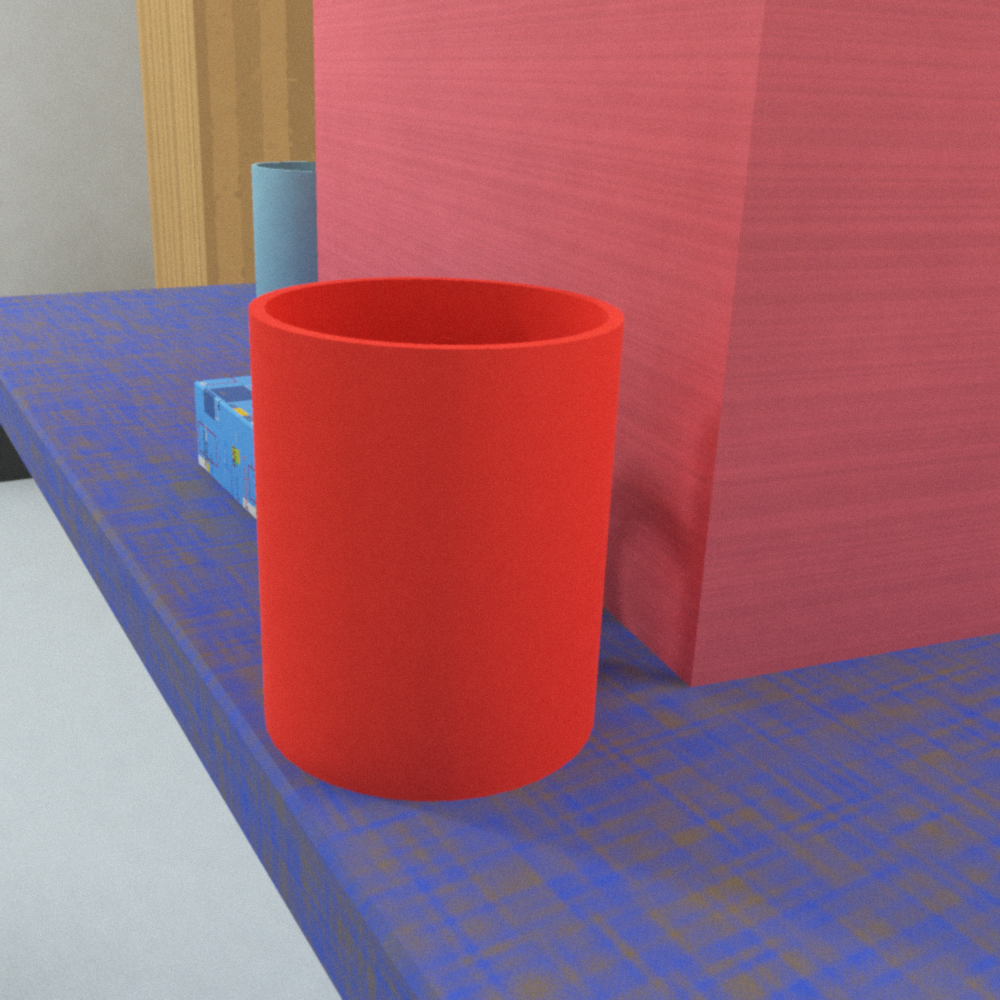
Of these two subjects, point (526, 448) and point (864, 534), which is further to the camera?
point (864, 534)

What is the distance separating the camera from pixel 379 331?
0.835 feet

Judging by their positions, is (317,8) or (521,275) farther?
(317,8)

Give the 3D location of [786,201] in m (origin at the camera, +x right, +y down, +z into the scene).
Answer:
(0.058, -0.061, 0.230)

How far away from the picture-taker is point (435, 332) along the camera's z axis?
258 millimetres

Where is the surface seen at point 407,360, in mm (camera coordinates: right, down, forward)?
(-15, -23, 189)

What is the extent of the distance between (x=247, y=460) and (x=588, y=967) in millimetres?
214

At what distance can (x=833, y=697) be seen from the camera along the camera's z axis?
263mm

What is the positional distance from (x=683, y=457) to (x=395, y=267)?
229mm

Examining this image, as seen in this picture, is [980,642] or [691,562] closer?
[691,562]

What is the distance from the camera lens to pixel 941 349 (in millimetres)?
259

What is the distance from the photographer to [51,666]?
164.8cm

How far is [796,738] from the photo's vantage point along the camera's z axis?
24.6 centimetres

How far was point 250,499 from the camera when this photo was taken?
35.5 centimetres

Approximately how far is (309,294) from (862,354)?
0.400 feet

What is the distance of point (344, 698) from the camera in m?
0.21

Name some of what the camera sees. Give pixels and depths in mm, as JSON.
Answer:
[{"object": "mug", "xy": [432, 527], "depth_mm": 200}]

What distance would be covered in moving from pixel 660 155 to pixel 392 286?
0.07 metres
